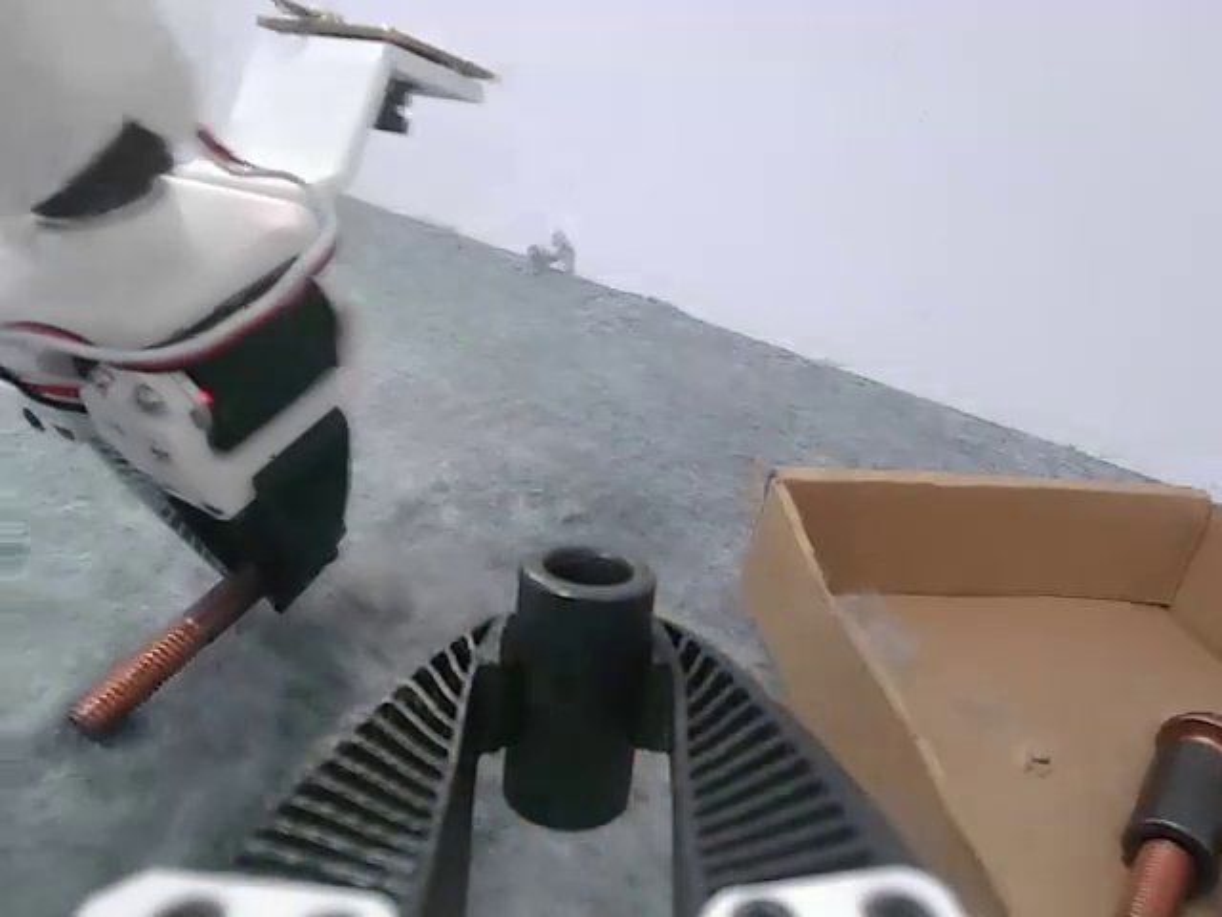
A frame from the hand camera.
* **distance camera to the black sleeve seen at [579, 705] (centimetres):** 11.1
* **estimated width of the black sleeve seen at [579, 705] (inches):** 0.8
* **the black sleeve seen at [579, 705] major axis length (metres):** 0.037
